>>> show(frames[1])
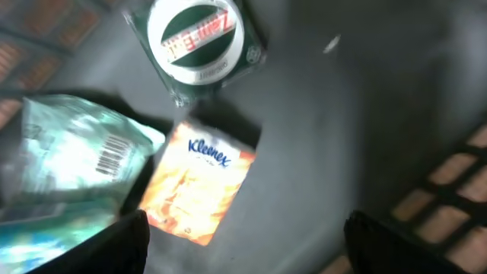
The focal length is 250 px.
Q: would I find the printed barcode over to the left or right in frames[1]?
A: Left
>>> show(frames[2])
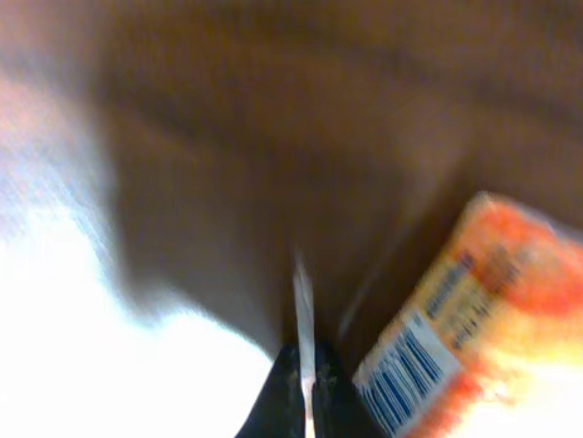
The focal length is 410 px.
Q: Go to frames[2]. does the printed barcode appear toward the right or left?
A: Right
